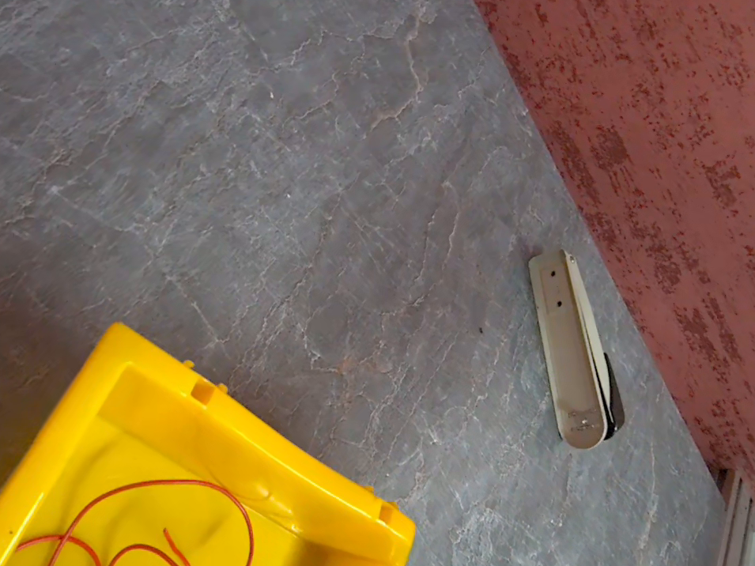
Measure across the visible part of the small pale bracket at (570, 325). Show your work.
True size ≈ 15.3 cm
Edge pixels: (555, 251), (596, 445)
Size in pixels = √((596 - 555)² + (445 - 251)²) = 198 px
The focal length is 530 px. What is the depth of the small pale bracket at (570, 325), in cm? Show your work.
Distance from the camera = focal length · true size / size in pixels = 530 · 15.3 / 198 = 41.0 cm
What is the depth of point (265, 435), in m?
0.19
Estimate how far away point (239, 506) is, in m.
0.26
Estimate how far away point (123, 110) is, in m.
0.27
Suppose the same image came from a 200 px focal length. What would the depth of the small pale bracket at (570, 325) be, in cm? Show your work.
Distance from the camera = focal length · true size / size in pixels = 200 · 15.3 / 198 = 15.5 cm
